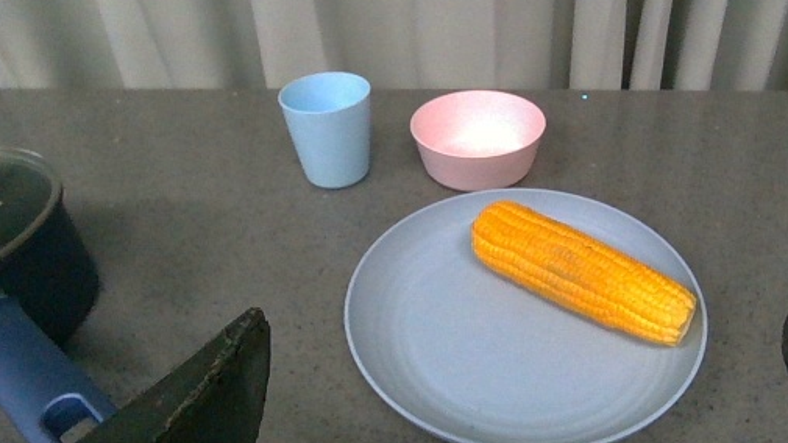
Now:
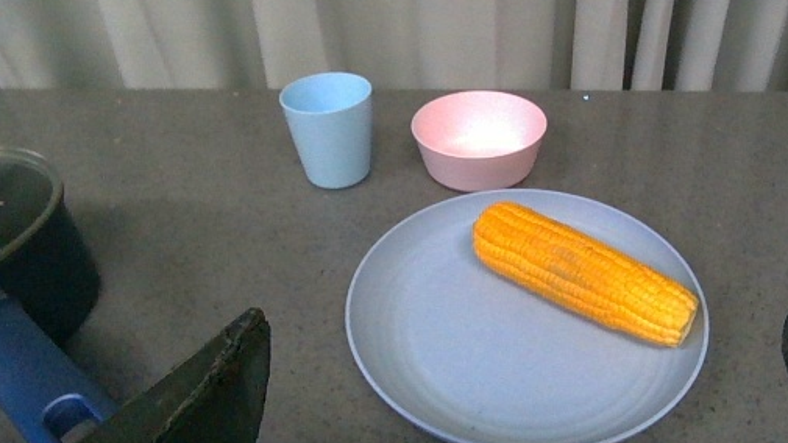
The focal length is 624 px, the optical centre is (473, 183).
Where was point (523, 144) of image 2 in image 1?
[522, 143]
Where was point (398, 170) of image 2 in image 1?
[397, 170]
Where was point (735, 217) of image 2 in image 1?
[734, 216]
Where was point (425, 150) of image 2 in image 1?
[423, 149]
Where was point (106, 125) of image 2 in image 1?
[105, 125]
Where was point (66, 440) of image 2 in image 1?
[65, 440]
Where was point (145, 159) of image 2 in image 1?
[144, 159]
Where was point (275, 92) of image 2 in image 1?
[274, 92]
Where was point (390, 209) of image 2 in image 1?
[389, 209]
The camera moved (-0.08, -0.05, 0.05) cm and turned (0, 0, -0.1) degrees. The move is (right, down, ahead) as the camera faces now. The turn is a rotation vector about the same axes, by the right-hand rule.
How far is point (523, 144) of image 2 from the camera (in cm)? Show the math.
In image 1: (522, 143)
Lens distortion: small
Corrected for the turn = (522, 143) rotated by (0, 0, 0.1) degrees = (522, 143)
Disparity in x = 522 - 523 = -1 px, too small to triangulate
Depth by eye ~ 58.0 cm
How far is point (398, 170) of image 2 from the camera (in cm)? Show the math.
In image 1: (397, 170)
Lens distortion: small
Corrected for the turn = (397, 170) rotated by (0, 0, 0.1) degrees = (397, 170)
Disparity in x = 397 - 398 = -1 px, too small to triangulate
Depth by eye ~ 58.1 cm
